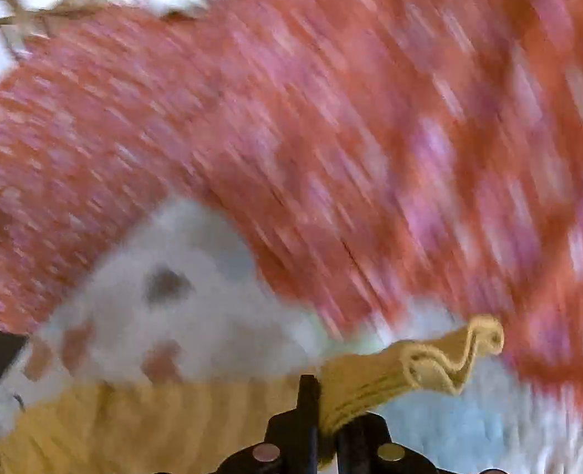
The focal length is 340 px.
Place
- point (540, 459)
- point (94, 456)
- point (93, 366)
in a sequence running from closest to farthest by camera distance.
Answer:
point (540, 459) < point (94, 456) < point (93, 366)

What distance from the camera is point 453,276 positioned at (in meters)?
0.210

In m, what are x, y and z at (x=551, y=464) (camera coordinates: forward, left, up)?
(0.130, -0.164, -0.137)

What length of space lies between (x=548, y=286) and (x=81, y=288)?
60.8cm

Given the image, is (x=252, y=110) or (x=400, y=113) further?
(x=252, y=110)

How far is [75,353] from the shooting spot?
38.7 centimetres

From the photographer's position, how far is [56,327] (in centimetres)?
45.1

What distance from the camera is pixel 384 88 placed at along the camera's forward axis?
23.1 cm

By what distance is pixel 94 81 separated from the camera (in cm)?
39.1

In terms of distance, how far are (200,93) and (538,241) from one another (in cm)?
45.9

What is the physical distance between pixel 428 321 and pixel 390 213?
87mm

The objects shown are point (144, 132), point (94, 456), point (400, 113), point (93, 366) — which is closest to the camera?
point (400, 113)

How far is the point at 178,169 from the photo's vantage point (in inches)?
20.78

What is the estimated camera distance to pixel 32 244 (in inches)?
17.24

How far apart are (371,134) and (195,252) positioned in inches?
11.28

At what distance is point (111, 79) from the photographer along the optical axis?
401 mm

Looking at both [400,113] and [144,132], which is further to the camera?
[144,132]

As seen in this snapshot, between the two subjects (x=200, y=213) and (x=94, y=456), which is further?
(x=200, y=213)

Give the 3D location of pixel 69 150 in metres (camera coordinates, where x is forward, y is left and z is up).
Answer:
(0.419, 0.330, 0.142)

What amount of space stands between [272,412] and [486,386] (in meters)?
0.172

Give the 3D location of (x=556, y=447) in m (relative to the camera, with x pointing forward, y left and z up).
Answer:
(0.136, -0.170, -0.127)

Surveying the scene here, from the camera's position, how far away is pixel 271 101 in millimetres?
357

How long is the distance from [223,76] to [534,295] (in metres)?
0.452
